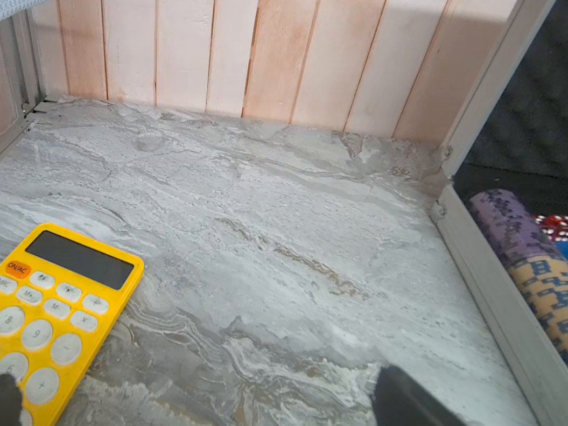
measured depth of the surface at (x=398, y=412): 3.8 in
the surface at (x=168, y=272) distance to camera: 9.9 in
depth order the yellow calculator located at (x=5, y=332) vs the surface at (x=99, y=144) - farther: The surface at (x=99, y=144)
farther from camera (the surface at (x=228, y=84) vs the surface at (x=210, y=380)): The surface at (x=228, y=84)
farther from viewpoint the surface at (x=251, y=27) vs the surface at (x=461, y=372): The surface at (x=251, y=27)
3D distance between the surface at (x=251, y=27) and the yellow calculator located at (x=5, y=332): 14.2 in
